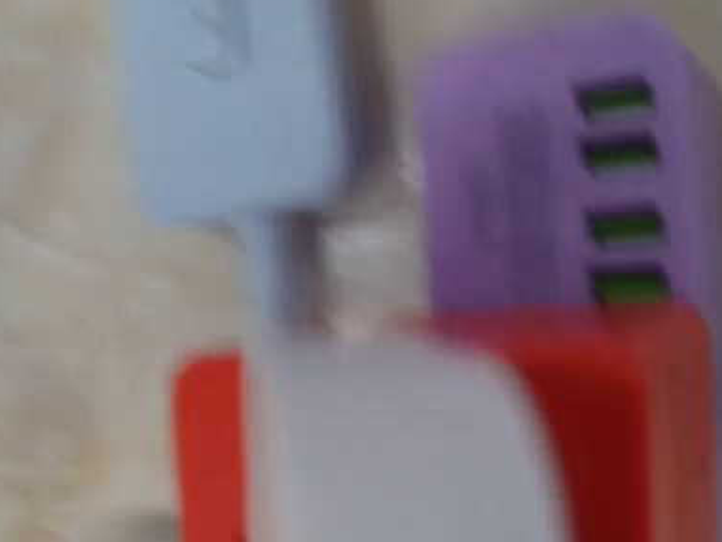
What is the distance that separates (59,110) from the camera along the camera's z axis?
0.747 ft

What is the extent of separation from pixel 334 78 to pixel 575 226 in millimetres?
55

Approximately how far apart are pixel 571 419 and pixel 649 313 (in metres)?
0.040

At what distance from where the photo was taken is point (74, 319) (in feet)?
0.734

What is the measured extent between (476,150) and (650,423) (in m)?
0.077

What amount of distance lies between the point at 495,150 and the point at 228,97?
0.179 feet

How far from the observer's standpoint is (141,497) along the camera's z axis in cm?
21.7

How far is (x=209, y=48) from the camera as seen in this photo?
0.616ft

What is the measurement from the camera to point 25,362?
8.93 inches

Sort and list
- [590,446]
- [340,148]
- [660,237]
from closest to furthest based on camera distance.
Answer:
[590,446] → [660,237] → [340,148]

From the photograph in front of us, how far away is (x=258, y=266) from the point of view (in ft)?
0.641

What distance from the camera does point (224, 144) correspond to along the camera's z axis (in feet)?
0.611

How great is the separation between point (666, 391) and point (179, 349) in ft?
0.430

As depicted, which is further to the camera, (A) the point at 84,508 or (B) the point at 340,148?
(A) the point at 84,508

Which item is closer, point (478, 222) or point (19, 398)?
point (478, 222)

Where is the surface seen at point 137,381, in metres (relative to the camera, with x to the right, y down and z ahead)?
(-0.052, 0.026, 0.219)

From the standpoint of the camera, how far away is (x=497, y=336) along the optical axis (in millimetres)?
116

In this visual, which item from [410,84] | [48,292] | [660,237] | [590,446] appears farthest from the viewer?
[48,292]

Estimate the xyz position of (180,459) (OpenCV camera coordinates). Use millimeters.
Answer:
(-22, 23, 118)

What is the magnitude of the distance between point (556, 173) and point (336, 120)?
0.145 feet

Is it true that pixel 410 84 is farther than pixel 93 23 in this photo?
No

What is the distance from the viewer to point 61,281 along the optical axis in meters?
0.225

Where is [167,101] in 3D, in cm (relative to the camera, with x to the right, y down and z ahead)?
(-3.9, -3.4, 19.0)
